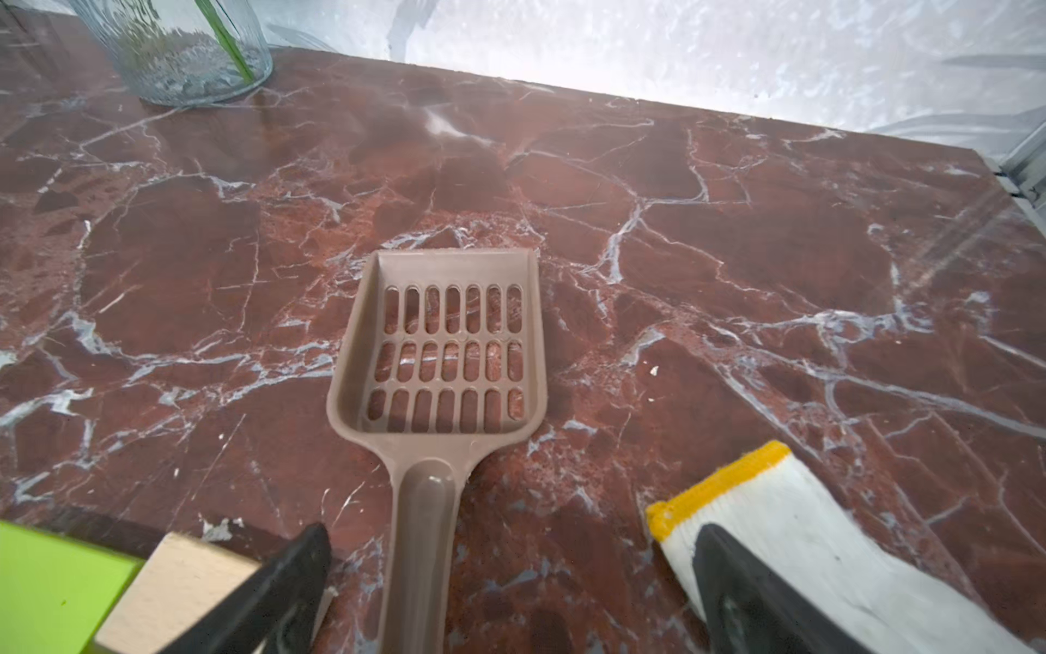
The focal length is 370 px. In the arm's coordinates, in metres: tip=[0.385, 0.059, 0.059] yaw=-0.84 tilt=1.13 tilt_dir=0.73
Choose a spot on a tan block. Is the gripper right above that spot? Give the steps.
Tan block: pixel (169, 595)
Where the gripper would land: (512, 568)
Gap right in the image: about -0.110 m
Gap up in the image: about -0.010 m
Image right, in the arm's axes = (cos(yaw), sin(yaw)) = (cos(-0.84), sin(-0.84)) = (0.667, -0.745)
Image up, in the arm's axes = (-sin(yaw), cos(yaw)) = (0.745, 0.667)
Move = gap right * image right + gap up * image up = -0.110 * (0.667, -0.745) + (-0.010) * (0.745, 0.667) = (-0.081, 0.075) m
Goal = tip + move = (0.385, 0.059) + (-0.081, 0.075) = (0.304, 0.134) m
Distance to move = sqrt((-0.081)^2 + 0.075^2) = 0.110 m
Lined up (within 0.02 m)? 0.110 >= 0.02, so no
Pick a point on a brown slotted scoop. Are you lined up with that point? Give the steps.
Brown slotted scoop: pixel (447, 351)
Where the gripper would land: (512, 568)
Gap right in the image: about -0.033 m
Gap up in the image: about 0.087 m
Image right, in the arm's axes = (cos(yaw), sin(yaw)) = (cos(-0.84), sin(-0.84)) = (0.667, -0.745)
Image up, in the arm's axes = (-sin(yaw), cos(yaw)) = (0.745, 0.667)
Move = gap right * image right + gap up * image up = -0.033 * (0.667, -0.745) + 0.087 * (0.745, 0.667) = (0.043, 0.083) m
Goal = tip + move = (0.385, 0.059) + (0.043, 0.083) = (0.428, 0.142) m
Distance to move = sqrt(0.043^2 + 0.083^2) = 0.093 m
Lined up (within 0.02 m)? 0.093 >= 0.02, so no
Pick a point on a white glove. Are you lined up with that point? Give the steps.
White glove: pixel (792, 537)
Where the gripper would land: (512, 568)
Gap right in the image: about 0.103 m
Gap up in the image: about 0.008 m
Image right, in the arm's axes = (cos(yaw), sin(yaw)) = (cos(-0.84), sin(-0.84)) = (0.667, -0.745)
Image up, in the arm's axes = (-sin(yaw), cos(yaw)) = (0.745, 0.667)
Move = gap right * image right + gap up * image up = 0.103 * (0.667, -0.745) + 0.008 * (0.745, 0.667) = (0.075, -0.071) m
Goal = tip + move = (0.385, 0.059) + (0.075, -0.071) = (0.460, -0.012) m
Distance to move = sqrt(0.075^2 + (-0.071)^2) = 0.103 m
Lined up (within 0.02 m)? 0.103 >= 0.02, so no
